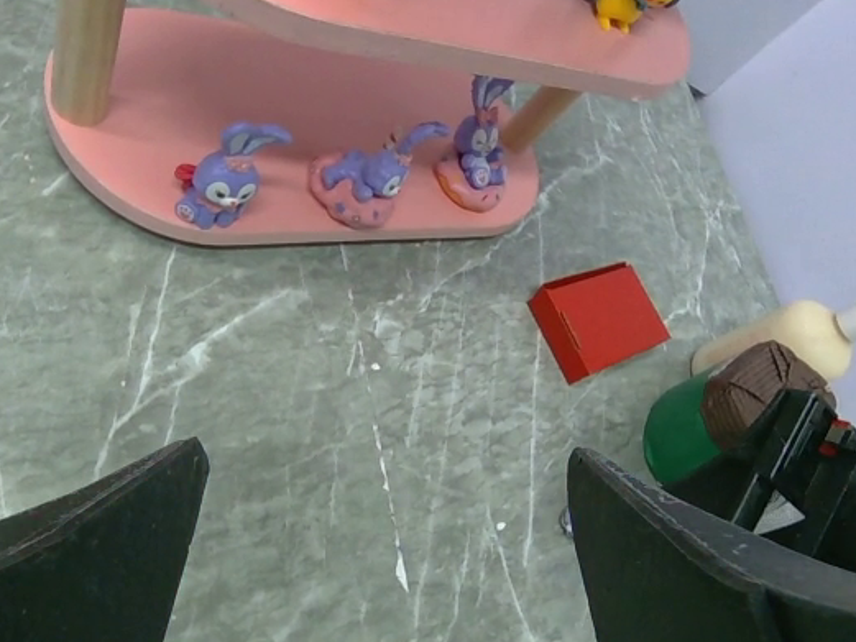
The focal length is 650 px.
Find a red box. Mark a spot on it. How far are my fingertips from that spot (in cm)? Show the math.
Where the fingertips would meet: pixel (382, 456), depth ≈ 14.9 cm
Red box: pixel (598, 319), depth ≈ 55.4 cm
Forward = object depth − fingertip depth = 55.4 − 14.9 = 40.5 cm
Right of the fingertips ≈ 17.0 cm
Down from the fingertips ≈ -7.0 cm
Distance = √(forward² + right² + down²) = √(40.5² + 17.0² + (-7.0)²) = 44.5 cm
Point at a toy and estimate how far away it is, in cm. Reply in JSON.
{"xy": [219, 186], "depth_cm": 35.6}
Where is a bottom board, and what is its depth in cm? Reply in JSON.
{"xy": [193, 73], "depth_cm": 43.1}
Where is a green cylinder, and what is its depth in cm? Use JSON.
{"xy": [679, 445], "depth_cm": 52.3}
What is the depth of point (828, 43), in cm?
78.4
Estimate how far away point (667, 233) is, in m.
0.716
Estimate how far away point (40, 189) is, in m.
0.379
